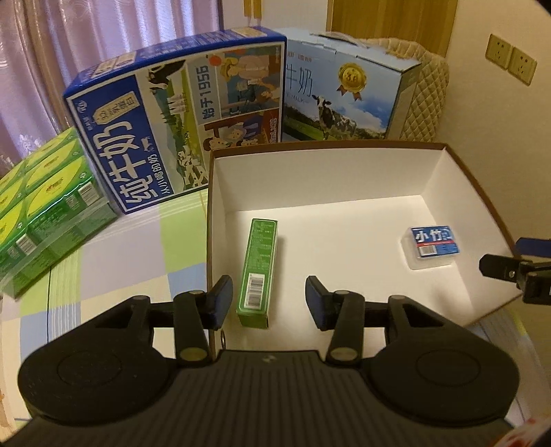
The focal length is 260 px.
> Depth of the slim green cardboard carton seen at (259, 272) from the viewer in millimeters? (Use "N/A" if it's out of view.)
258 mm
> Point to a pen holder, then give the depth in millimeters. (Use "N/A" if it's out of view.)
N/A
